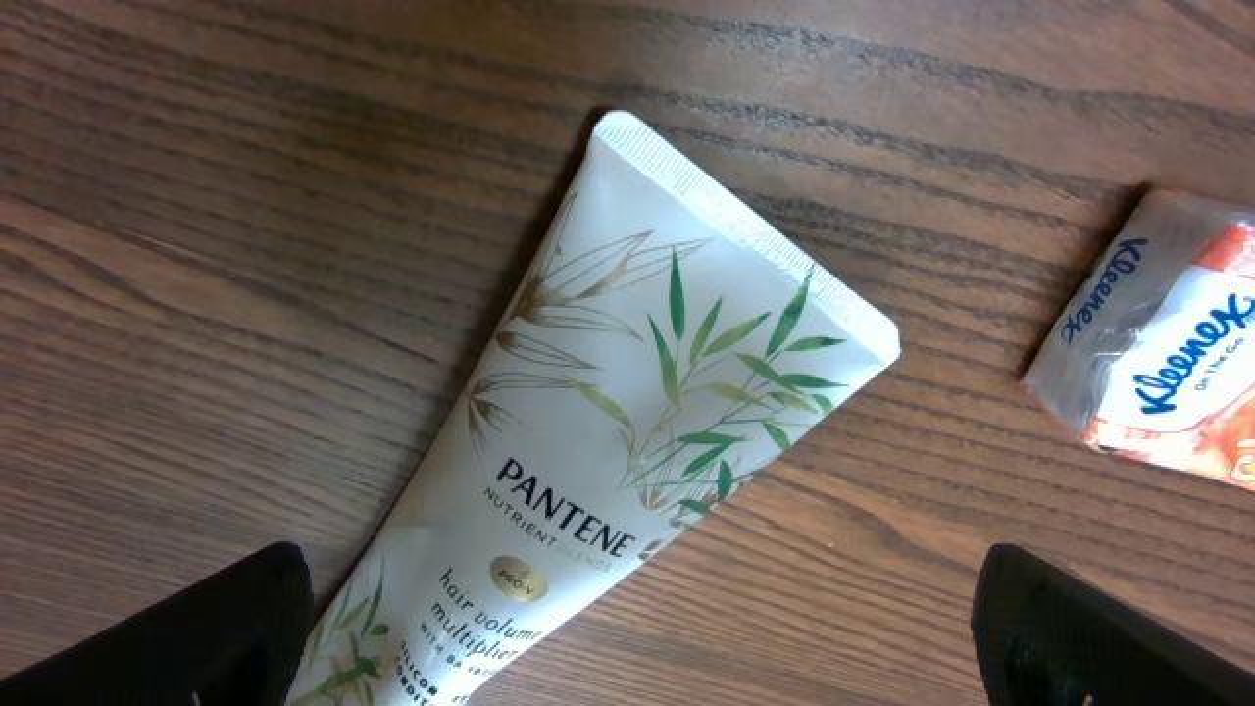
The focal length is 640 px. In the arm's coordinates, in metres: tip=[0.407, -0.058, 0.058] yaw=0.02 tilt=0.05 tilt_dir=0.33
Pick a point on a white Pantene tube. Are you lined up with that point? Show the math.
White Pantene tube: at (681, 346)
Spot straight below the gripper: (617, 455)
Gap right in the picture ~ 0.012 m
Gap up in the picture ~ 0.019 m
Picture right, in the arm's axes = (cos(yaw), sin(yaw)) = (cos(0.02), sin(0.02)) = (1.000, 0.020)
Picture up, in the arm's axes = (-sin(yaw), cos(yaw)) = (-0.020, 1.000)
Move = gap right * picture right + gap up * picture up = 0.012 * (1.000, 0.020) + 0.019 * (-0.020, 1.000) = (0.012, 0.019) m
New position = tip + move = (0.407, -0.058) + (0.012, 0.019) = (0.419, -0.039) m
Length of the move = sqrt(0.012**2 + 0.019**2) = 0.022 m
Lined up (within 0.02 m)? 0.022 >= 0.02, so no
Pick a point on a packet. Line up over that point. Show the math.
Packet: at (1144, 365)
Spot straight below the gripper: (617, 455)
Gap right in the picture ~ 0.106 m
Gap up in the picture ~ 0.016 m
Picture right, in the arm's axes = (cos(yaw), sin(yaw)) = (cos(0.02), sin(0.02)) = (1.000, 0.020)
Picture up, in the arm's axes = (-sin(yaw), cos(yaw)) = (-0.020, 1.000)
Move = gap right * picture right + gap up * picture up = 0.106 * (1.000, 0.020) + 0.016 * (-0.020, 1.000) = (0.106, 0.018) m
New position = tip + move = (0.407, -0.058) + (0.106, 0.018) = (0.513, -0.040) m
Length of the move = sqrt(0.106**2 + 0.018**2) = 0.108 m
Already lined up (within 0.02 m)? 0.108 >= 0.02, so no
